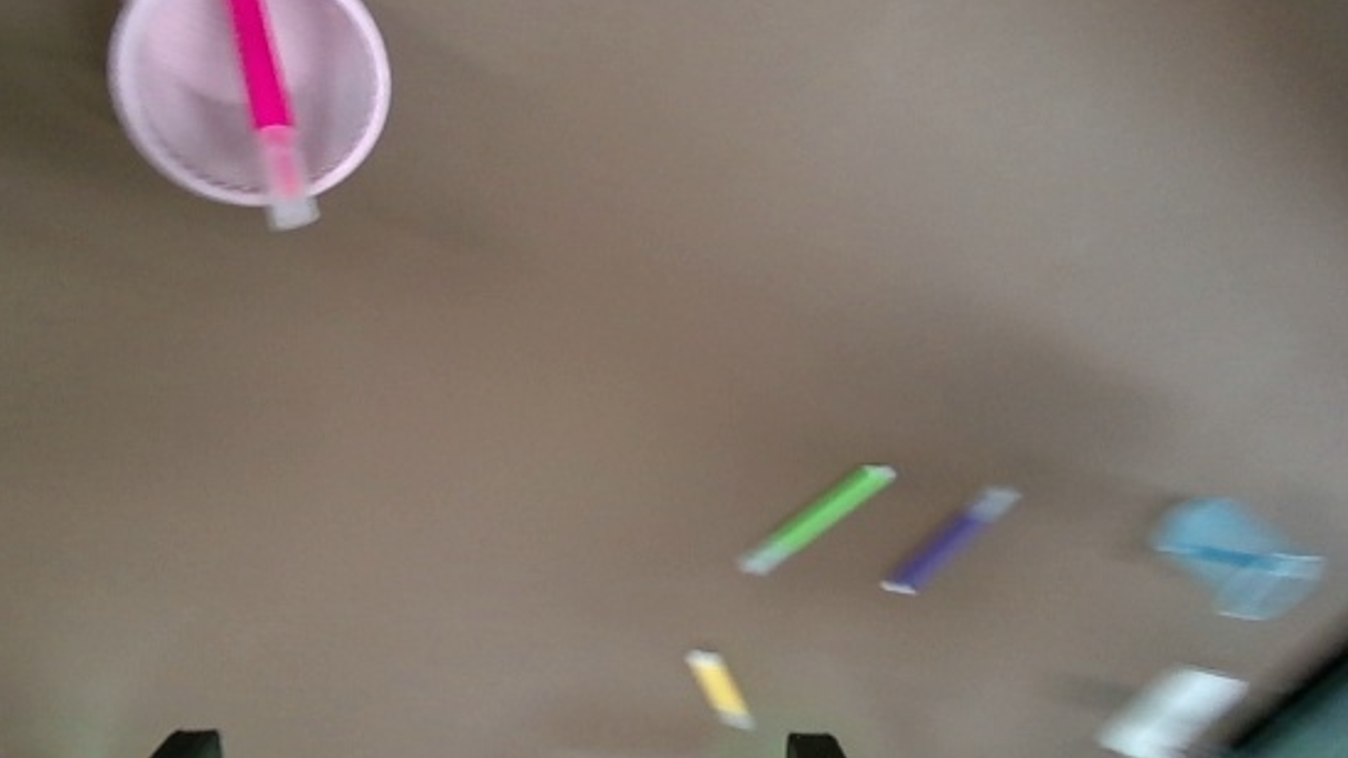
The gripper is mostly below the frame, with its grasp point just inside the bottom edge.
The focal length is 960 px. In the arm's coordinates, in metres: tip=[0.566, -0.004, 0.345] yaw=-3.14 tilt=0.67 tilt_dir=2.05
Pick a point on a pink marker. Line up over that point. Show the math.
Pink marker: pixel (291, 205)
Where the gripper would land: (296, 153)
Error right in the image ≈ -0.006 m
Error up in the image ≈ -0.014 m
Image right, in the arm's axes = (cos(yaw), sin(yaw)) = (cos(-3.14), sin(-3.14)) = (-1.000, -0.002)
Image up, in the arm's axes = (-sin(yaw), cos(yaw)) = (0.002, -1.000)
Move = error right × image right + error up × image up = -0.006 × (-1.000, -0.002) + (-0.014) × (0.002, -1.000) = (0.006, 0.014) m
Target = tip + move = (0.566, -0.004) + (0.006, 0.014) = (0.572, 0.010) m
Distance to move = √(0.006² + 0.014²) = 0.015 m
Lined up before moving (within 0.02 m)? 0.015 < 0.02, so yes
